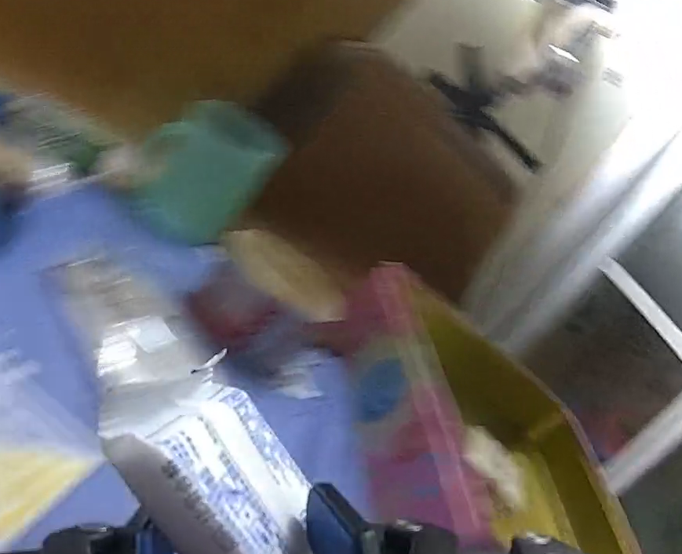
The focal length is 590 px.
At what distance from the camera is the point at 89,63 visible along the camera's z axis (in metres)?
0.45

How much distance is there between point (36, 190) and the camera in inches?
10.82

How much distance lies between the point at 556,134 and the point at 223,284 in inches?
21.95

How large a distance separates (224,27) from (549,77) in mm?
340

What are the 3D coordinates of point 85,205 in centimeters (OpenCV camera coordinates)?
(-17.8, -5.5, 38.6)

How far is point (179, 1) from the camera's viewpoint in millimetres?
450

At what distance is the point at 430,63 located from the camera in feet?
1.95

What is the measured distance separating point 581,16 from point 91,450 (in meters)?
0.63

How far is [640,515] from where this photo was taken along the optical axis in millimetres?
608

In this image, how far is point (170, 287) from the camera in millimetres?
375

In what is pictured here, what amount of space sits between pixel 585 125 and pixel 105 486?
75.3cm

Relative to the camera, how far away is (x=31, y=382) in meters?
0.22

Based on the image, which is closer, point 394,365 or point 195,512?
point 195,512

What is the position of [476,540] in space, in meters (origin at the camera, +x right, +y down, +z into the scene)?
(0.069, 0.124, 0.258)

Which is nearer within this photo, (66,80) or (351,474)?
(351,474)

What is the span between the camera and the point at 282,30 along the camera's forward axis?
50.6 cm

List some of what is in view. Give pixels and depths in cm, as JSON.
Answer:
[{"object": "teal container", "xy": [206, 171], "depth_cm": 44.5}]

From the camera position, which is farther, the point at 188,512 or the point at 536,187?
the point at 536,187
